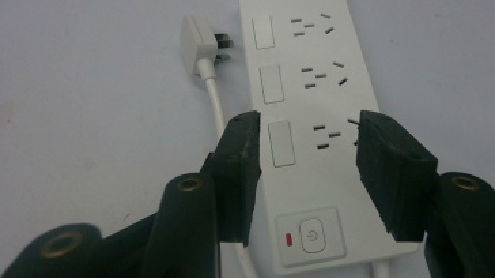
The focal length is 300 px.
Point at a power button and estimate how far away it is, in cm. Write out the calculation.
Location: (312, 225)
Edges: (309, 220), (315, 252)
Apparent span = sqrt((315 - 309)**2 + (252 - 220)**2) = 33 px
True span ~ 1.8 cm
Distance = focal length * true span / apparent span = 300 * 1.8 / 33 = 16.4 cm
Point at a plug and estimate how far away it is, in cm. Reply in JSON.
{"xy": [201, 44], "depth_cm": 20.9}
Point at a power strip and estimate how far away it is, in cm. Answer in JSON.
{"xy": [312, 90], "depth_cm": 20.7}
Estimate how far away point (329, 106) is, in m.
0.20
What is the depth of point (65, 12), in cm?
26.5
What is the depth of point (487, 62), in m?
0.24
